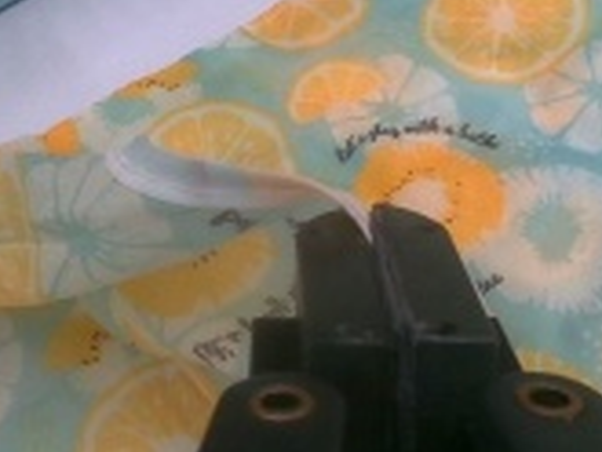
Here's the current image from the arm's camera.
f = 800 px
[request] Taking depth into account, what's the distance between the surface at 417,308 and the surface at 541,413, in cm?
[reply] 2.0 centimeters
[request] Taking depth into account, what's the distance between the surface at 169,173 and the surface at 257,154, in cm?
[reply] 5.0 centimeters
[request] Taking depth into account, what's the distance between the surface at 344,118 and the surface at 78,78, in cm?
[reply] 10.4 centimeters
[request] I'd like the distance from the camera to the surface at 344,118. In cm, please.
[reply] 25.5 centimeters
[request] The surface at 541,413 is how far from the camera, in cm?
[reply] 7.2 centimeters
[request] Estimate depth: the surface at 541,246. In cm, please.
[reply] 21.7 centimeters
